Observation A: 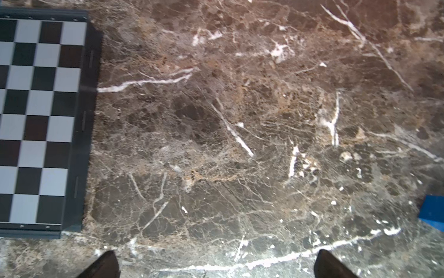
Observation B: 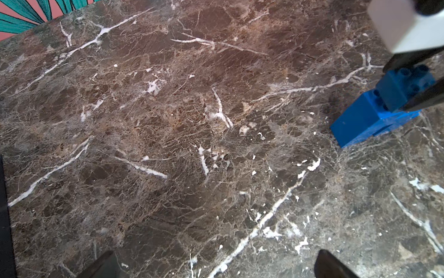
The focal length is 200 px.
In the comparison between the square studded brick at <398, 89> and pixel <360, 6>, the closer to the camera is the square studded brick at <398, 89>.
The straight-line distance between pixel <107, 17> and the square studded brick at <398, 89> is 46.3 cm.
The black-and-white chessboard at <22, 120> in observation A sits 21.9 cm from the camera.
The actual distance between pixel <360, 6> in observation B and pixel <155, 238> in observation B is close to 47.7 cm.
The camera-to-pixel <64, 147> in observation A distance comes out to 21.7 cm.
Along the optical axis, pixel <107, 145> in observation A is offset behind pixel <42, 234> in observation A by 5.5 cm.
